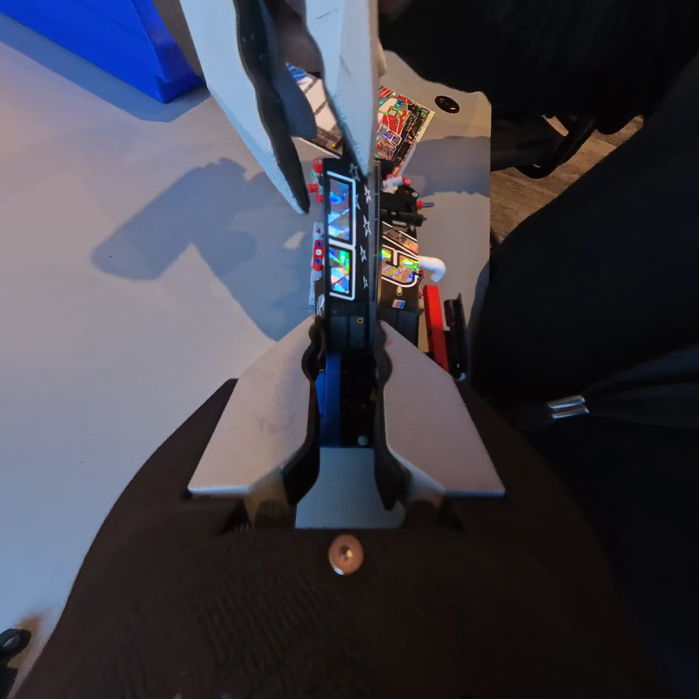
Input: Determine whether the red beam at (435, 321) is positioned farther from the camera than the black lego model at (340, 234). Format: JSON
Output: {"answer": true}
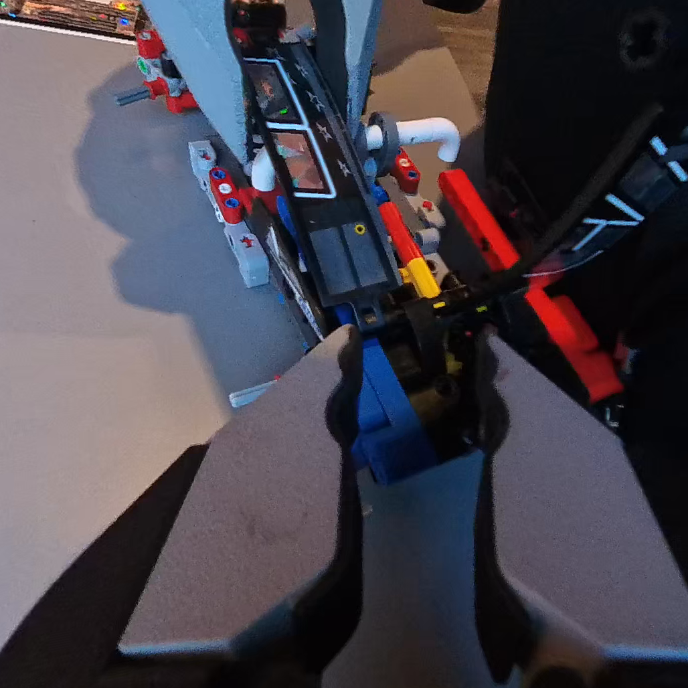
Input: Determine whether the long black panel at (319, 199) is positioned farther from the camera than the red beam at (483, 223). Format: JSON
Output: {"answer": false}
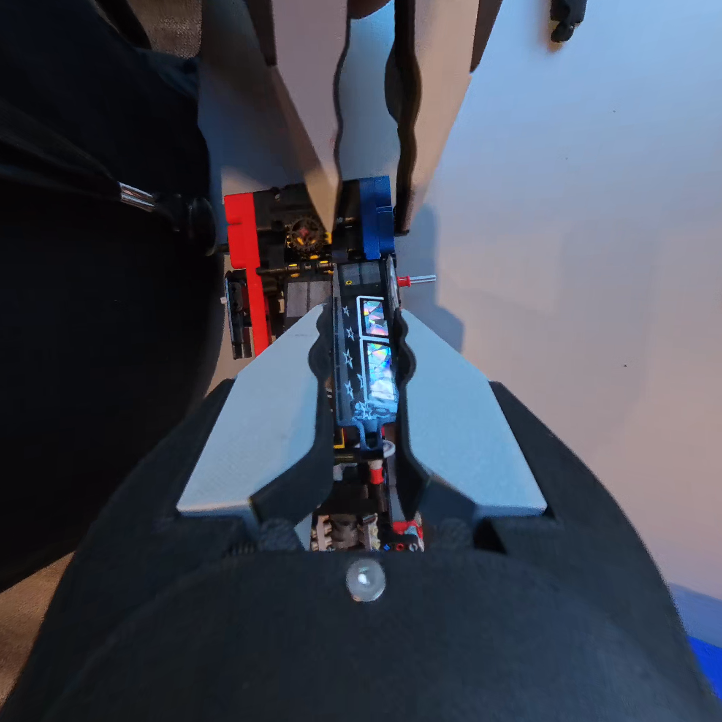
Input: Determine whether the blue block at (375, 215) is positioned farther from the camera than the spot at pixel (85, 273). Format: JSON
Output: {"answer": true}
